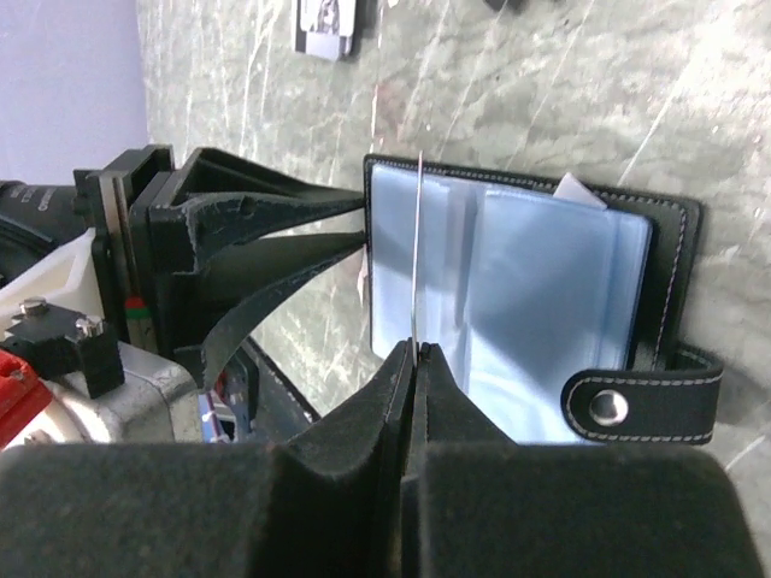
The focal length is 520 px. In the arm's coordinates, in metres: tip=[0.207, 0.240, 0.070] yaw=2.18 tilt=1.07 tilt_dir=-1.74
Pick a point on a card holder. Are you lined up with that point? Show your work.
Card holder: at (660, 391)
Where the gripper would land, going straight down: (519, 327)
Offset right in the picture ≈ 0.055 m
Offset up in the picture ≈ -0.002 m
Picture right, in the arm's axes = (cos(yaw), sin(yaw)) = (cos(2.18), sin(2.18)) = (-0.572, 0.820)
Picture up, in the arm's axes = (-sin(yaw), cos(yaw)) = (-0.820, -0.572)
Move = offset right × picture right + offset up × picture up = 0.055 × (-0.572, 0.820) + (-0.002) × (-0.820, -0.572) = (-0.030, 0.046) m
New position = tip + move = (0.207, 0.240) + (-0.030, 0.046) = (0.177, 0.286) m
Length of the move = √((-0.030)² + 0.046²) = 0.055 m
Lined up (within 0.02 m)? 0.055 ≥ 0.02, so no
